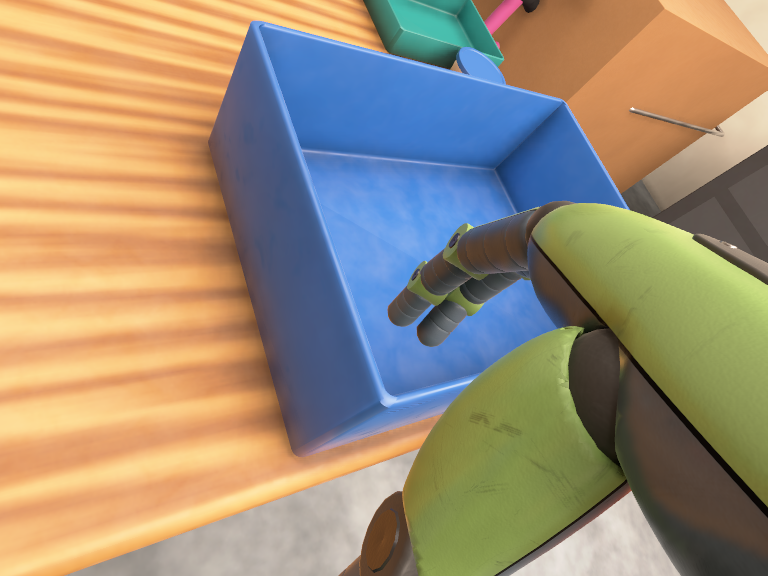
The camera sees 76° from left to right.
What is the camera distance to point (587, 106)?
5.455 feet

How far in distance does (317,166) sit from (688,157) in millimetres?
3154

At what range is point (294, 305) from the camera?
40.8 centimetres

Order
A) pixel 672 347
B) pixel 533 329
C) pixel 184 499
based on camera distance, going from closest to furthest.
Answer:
pixel 672 347 → pixel 184 499 → pixel 533 329

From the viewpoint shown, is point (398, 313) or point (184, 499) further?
point (184, 499)

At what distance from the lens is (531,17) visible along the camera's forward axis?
167.6 centimetres

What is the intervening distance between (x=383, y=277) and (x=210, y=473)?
28.2 cm

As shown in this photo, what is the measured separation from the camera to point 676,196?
3.089m

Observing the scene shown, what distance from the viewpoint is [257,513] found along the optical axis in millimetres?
1121

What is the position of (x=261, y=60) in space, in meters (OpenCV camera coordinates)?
(-0.105, -0.194, 0.423)

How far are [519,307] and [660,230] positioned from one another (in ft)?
2.015

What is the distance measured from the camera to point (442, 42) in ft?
2.817

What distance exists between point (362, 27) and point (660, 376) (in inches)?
35.49

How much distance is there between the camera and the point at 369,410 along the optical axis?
33.4 cm

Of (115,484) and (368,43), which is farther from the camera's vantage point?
(368,43)

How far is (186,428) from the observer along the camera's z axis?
404 millimetres

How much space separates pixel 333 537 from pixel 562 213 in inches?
48.90

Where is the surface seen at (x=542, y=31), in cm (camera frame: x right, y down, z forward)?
(52.7, -85.2, 164.7)

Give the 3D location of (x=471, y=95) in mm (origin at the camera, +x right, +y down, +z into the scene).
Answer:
(111, -245, 631)

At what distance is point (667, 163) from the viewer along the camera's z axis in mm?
3116

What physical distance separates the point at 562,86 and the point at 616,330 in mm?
1750

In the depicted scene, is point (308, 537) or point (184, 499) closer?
point (184, 499)

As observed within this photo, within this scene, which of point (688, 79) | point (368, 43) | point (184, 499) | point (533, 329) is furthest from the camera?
point (688, 79)
